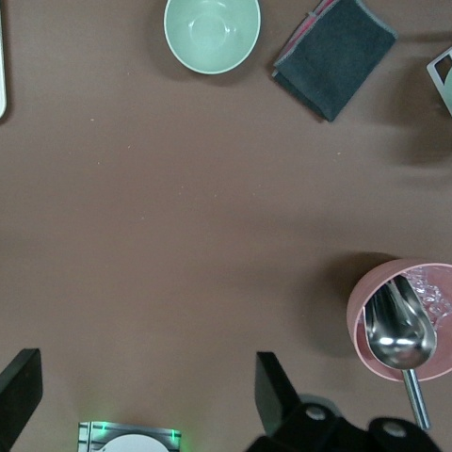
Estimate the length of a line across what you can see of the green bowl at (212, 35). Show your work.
Physical span ≈ 11.7 cm
Edges: (166, 37), (257, 37)
Apparent span = 257 − 166 = 91 px
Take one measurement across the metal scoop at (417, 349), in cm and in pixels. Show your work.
Physical span ≈ 7.9 cm
Edges: (387, 365), (436, 340)
Apparent span = √((436 − 387)² + (365 − 340)²) = 55 px
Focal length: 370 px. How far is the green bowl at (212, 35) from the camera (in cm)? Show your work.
Distance from the camera = focal length × physical span ÷ apparent span = 370 × 11.7 ÷ 91 = 47.6 cm
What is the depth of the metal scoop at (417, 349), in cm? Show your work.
Distance from the camera = focal length × physical span ÷ apparent span = 370 × 7.9 ÷ 55 = 53.1 cm
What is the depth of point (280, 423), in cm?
11.3
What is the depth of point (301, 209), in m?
0.573
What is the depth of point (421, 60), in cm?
51.2
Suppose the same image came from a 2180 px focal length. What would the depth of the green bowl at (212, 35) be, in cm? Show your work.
Distance from the camera = focal length × physical span ÷ apparent span = 2180 × 11.7 ÷ 91 = 280.3 cm
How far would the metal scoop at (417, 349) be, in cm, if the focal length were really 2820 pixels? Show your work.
Distance from the camera = focal length × physical span ÷ apparent span = 2820 × 7.9 ÷ 55 = 405.1 cm
